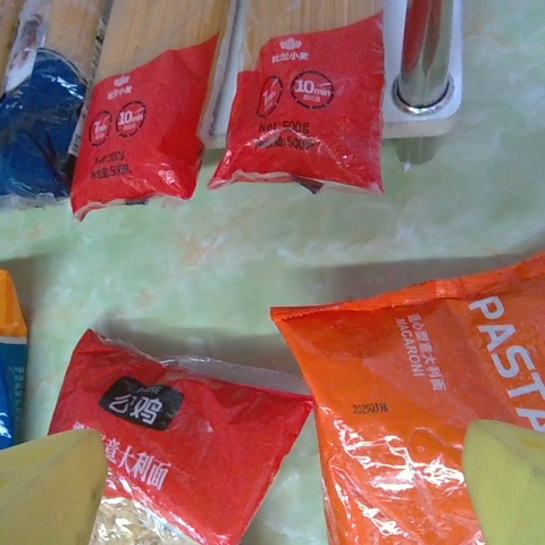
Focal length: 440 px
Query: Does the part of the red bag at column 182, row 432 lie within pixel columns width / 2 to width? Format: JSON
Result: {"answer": "no"}
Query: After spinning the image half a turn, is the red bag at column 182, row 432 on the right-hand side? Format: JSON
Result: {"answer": "yes"}
